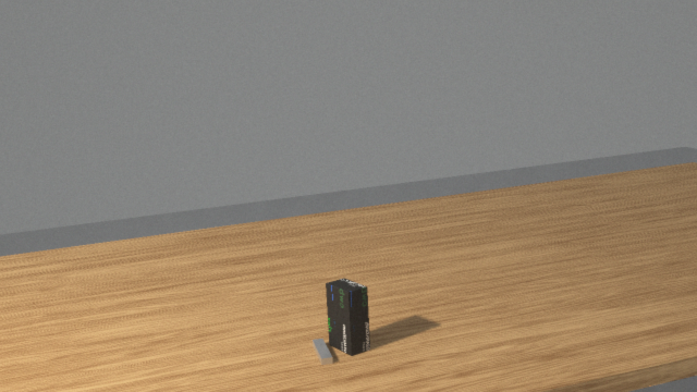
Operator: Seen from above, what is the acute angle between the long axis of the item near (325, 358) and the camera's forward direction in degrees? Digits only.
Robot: 12
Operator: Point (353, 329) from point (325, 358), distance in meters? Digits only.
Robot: 0.055
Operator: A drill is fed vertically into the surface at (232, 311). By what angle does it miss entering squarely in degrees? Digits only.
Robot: 0
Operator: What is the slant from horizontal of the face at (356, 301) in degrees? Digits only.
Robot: 90
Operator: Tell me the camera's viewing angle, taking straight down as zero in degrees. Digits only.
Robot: 77
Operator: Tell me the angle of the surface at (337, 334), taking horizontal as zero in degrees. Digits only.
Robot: 90
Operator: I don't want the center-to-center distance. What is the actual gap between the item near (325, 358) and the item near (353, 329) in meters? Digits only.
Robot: 0.007
